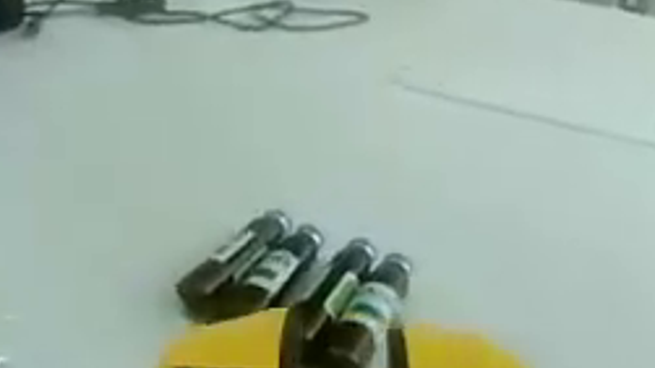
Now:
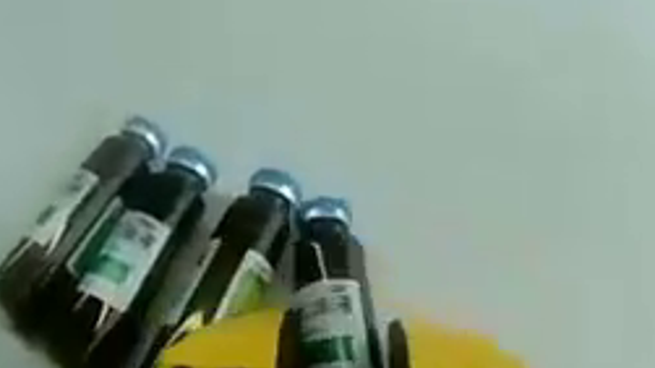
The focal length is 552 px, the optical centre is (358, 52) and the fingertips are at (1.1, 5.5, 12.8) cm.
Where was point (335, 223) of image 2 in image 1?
[391, 266]
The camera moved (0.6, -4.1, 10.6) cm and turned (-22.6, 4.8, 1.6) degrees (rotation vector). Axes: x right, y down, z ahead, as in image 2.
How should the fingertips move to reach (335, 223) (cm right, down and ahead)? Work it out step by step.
In image 1: (391, 266)
Lens distortion: too large to triangulate
Estimated depth ≈ 14.0 cm
Right of the camera ≈ -0.6 cm
Down from the camera ≈ 4.5 cm
From the fingertips = (right, down, depth) − fingertips = (-0.6, 4.5, 14.0) − (1.1, 5.5, 12.8) = (-1.7, -1.0, 1.2) cm
Between the fingers? maybe
